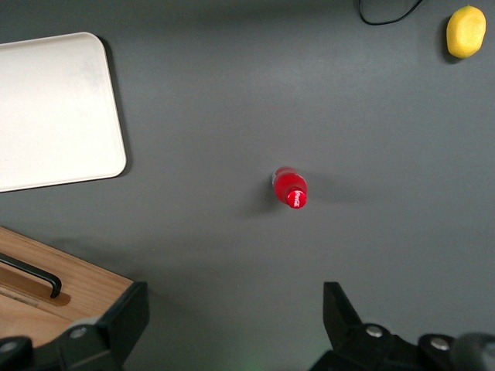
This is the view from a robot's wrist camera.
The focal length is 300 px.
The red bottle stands 15.5 centimeters high.
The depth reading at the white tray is 57.4 centimeters.
